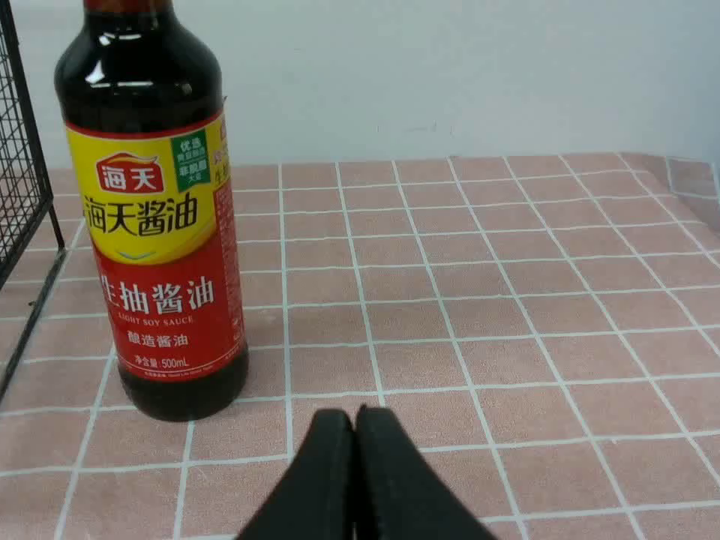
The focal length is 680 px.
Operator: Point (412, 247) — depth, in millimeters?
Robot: 502 millimetres
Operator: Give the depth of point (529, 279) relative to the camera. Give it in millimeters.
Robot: 477 millimetres
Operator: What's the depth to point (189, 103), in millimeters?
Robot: 249 millimetres
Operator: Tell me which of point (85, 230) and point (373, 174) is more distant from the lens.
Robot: point (373, 174)
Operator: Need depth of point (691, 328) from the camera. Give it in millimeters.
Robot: 444 millimetres
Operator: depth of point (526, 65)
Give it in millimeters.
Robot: 584 millimetres
